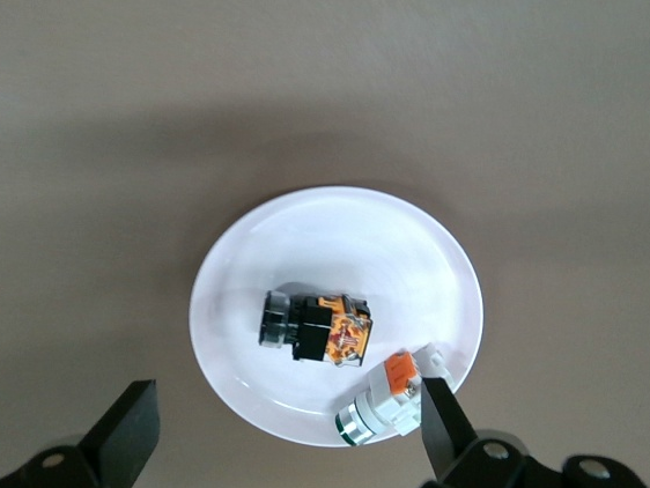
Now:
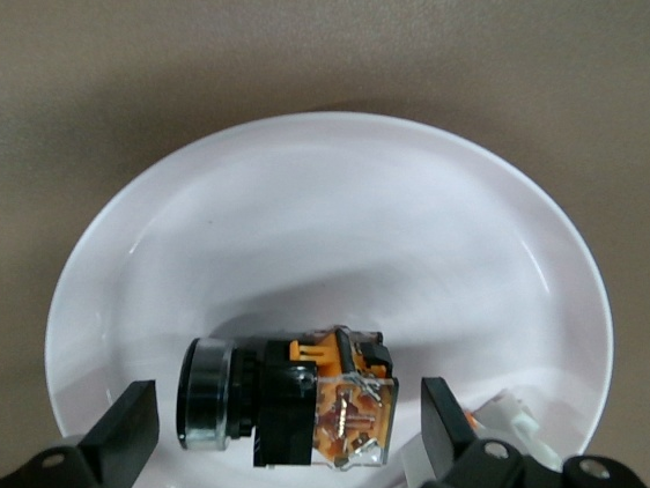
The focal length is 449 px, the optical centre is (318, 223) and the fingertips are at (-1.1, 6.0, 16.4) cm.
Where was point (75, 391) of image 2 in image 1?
[200, 307]
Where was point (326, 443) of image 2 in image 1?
[332, 350]
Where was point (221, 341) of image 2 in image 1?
[284, 294]
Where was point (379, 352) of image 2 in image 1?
[364, 308]
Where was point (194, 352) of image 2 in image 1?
[270, 296]
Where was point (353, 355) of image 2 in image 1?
[351, 308]
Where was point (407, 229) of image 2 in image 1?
[384, 246]
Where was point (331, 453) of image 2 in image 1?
[334, 357]
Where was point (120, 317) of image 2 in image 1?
[229, 275]
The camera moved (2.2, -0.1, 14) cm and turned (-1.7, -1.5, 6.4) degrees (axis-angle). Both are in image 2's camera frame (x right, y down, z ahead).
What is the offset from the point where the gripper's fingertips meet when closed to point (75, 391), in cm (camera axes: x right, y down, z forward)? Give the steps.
Match in image 1: (200, 307)
Lens distortion: small
Corrected for the turn = (200, 307) rotated by (1.7, 1.5, -6.4) degrees = (222, 305)
Parallax in x = 222 − 75 = 147 px
Pixels from centre = 222 − 318 = -96 px
Depth = (focal length × move right − pixels from centre × move ahead) / parallax = (449 × 2.2 − (-96) × 14) / 147 = (987.8 − (-1344)) / 147 = 2331.8 / 147 = 15.9 cm
Right of the camera = (x − centre x) × depth / focal length = (75 − 318) × 15.9 / 449 = -8.6 cm
Down from the camera = (y − centre y) × depth / focal length = (391 − 223) × 15.9 / 449 = 5.9 cm
Offset = (right, down, depth) − fingertips = (-8.6, 5.9, 15.9) − (-1.1, 6.0, 16.4) = (-7.5, -0.1, -0.5) cm
Between the fingers? no
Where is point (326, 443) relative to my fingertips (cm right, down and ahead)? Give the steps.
Match in image 1: (332, 350)
Lens distortion: small
Corrected for the turn = (332, 350) rotated by (1.7, 1.5, -6.4) degrees = (357, 333)
Parallax in y = 333 − 443 = -110 px
Pixels from centre = 333 − 223 = 110 px
Depth = (focal length × move down − pixels from centre × move ahead) / parallax = (449 × (-0.1) − 110 × 14) / (-110) = (-44.9 − 1540) / (-110) = -1584.9 / (-110) = 14.4 cm
Right of the camera = (x − centre x) × depth / focal length = (326 − 318) × 14.4 / 449 = 0.3 cm
Down from the camera = (y − centre y) × depth / focal length = (443 − 223) × 14.4 / 449 = 7.1 cm
Offset = (right, down, depth) − fingertips = (0.3, 7.1, 14.4) − (-1.1, 6.0, 16.4) = (1.4, 1.1, -2.0) cm
Between the fingers? yes
